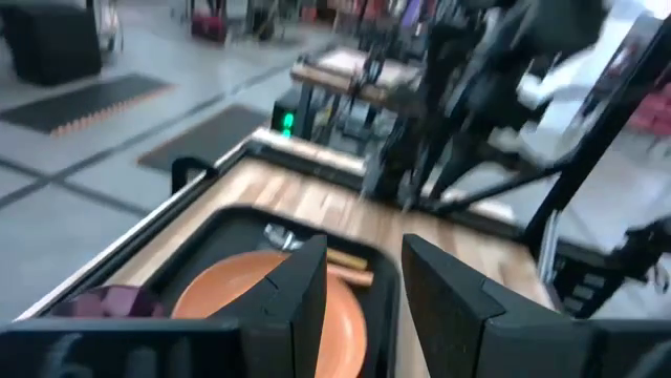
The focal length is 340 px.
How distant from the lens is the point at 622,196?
11.865ft

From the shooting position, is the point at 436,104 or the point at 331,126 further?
the point at 331,126

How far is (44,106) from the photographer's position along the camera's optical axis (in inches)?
98.70

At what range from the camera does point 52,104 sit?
2566 mm

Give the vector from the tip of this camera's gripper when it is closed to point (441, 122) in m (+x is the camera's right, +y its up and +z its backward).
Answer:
(0.098, 0.091, -0.241)

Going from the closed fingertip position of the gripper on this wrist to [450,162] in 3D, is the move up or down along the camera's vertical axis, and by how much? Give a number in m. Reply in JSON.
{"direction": "up", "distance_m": 0.051}

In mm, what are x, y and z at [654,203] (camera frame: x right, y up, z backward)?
(3433, -120, -3635)

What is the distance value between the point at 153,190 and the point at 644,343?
2267 mm

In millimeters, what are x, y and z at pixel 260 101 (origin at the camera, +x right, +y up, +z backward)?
(-840, 986, -3691)

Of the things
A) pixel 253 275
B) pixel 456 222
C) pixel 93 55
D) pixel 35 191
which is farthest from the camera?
pixel 93 55

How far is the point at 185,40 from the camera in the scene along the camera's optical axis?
502.0cm

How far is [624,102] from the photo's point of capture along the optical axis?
623 mm

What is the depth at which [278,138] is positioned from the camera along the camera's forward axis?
97.1cm

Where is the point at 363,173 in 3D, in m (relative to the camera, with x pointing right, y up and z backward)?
(0.068, 0.048, -0.901)

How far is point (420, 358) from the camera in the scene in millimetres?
490

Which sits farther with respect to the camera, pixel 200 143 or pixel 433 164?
pixel 200 143

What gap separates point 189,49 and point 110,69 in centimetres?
149.0

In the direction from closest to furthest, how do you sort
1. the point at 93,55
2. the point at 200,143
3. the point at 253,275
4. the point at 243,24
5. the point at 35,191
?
the point at 253,275
the point at 35,191
the point at 200,143
the point at 93,55
the point at 243,24

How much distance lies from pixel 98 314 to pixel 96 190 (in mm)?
1993

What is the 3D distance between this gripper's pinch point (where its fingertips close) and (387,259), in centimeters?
53.0

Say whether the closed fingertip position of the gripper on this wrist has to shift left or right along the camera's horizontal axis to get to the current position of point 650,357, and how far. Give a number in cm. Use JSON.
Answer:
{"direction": "right", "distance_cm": 2.4}

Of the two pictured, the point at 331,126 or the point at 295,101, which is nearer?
the point at 295,101

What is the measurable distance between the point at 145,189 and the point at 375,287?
1861mm

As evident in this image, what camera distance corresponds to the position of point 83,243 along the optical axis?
1.553m

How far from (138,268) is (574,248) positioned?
95.3 cm

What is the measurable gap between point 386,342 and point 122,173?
214.0 centimetres

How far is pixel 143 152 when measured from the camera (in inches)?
91.29
